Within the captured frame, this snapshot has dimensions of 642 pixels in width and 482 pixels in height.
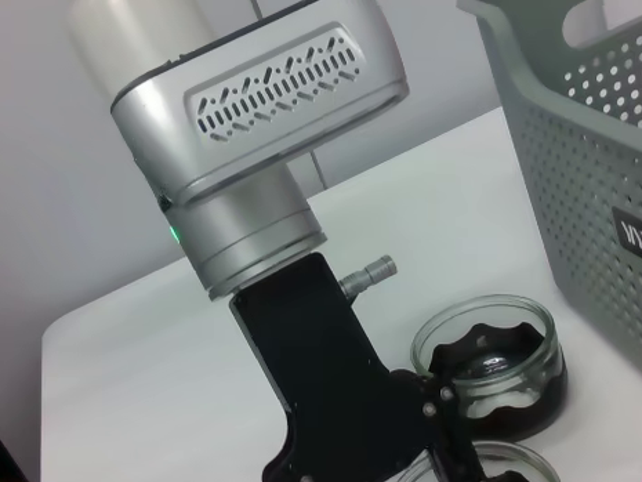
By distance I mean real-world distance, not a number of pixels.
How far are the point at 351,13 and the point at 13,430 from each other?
66.3cm

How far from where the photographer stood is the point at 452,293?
573 mm

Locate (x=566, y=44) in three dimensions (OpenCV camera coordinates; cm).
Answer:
(14.4, -11.5, 50.4)

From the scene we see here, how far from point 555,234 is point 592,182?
86 millimetres

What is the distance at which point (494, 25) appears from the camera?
1.370 ft

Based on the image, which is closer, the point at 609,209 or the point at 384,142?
the point at 609,209

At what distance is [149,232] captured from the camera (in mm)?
787

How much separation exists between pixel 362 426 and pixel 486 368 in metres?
0.150

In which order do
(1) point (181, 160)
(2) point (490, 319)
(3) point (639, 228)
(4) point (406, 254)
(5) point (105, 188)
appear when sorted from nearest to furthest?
1. (1) point (181, 160)
2. (3) point (639, 228)
3. (2) point (490, 319)
4. (4) point (406, 254)
5. (5) point (105, 188)

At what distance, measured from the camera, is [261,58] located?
11.74 inches

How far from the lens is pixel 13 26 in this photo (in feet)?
2.228

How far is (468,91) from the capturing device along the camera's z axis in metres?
0.835

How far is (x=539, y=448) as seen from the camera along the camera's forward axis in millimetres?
431

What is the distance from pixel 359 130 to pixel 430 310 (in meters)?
0.297

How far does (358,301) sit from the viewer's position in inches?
23.91

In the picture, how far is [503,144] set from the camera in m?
0.740

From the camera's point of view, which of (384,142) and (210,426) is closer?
(210,426)

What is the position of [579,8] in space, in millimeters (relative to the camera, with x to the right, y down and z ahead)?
(250, -225, 833)

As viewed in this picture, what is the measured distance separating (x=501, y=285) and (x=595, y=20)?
1.317ft

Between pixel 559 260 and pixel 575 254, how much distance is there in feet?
0.096

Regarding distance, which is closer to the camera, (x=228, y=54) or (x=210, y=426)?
(x=228, y=54)

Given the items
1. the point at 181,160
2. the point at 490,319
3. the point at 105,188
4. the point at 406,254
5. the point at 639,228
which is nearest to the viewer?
the point at 181,160

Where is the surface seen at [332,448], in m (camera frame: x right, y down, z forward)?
(0.004, 0.082, 0.330)
